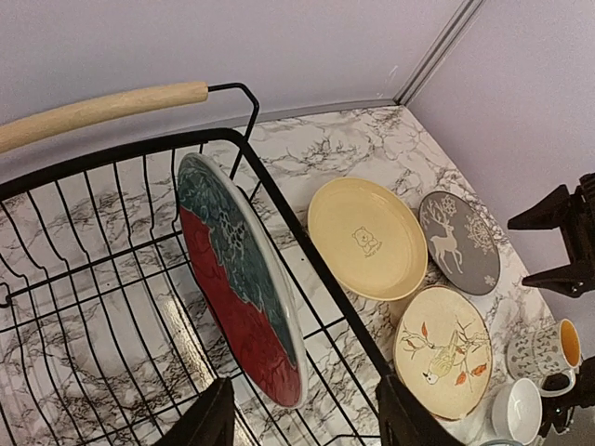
1. Find the depth of pixel (97, 330). In millimetres, please. A rough figure will do. Leave out the unit.
274
2. pixel (522, 250) vs pixel (107, 227), which is further away
pixel (522, 250)
3. What depth would a depth sensor at the camera report for pixel (535, 161) (millimetres)? A rough figure will do. Leave out the unit.
547
4. Kindly provide the distance between pixel (97, 330) and pixel (488, 250). In millimetres, please. A rough figure will do. Leave out the unit.
651
5. Along the viewing direction, how far away is pixel (488, 250) (millimetres)? A rough figure will do. Leave out the unit.
548
6. which is nearer, pixel (500, 115) or pixel (174, 125)
pixel (174, 125)
